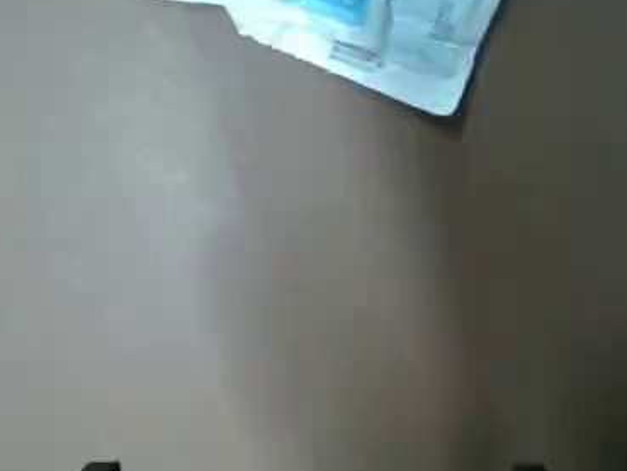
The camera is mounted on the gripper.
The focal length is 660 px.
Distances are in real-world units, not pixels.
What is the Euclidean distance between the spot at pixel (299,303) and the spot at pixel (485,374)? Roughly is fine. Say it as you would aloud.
Fifteen centimetres.
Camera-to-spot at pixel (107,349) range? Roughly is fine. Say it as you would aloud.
Forty-eight centimetres.
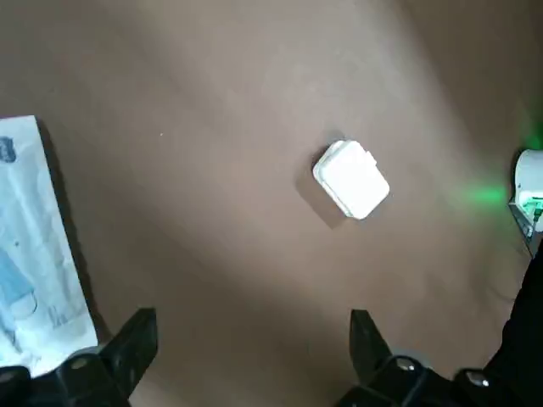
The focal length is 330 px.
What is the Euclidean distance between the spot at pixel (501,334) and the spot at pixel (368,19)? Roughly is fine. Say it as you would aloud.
Seventy-seven centimetres.
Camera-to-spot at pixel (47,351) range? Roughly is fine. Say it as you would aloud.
Thirty-two centimetres.
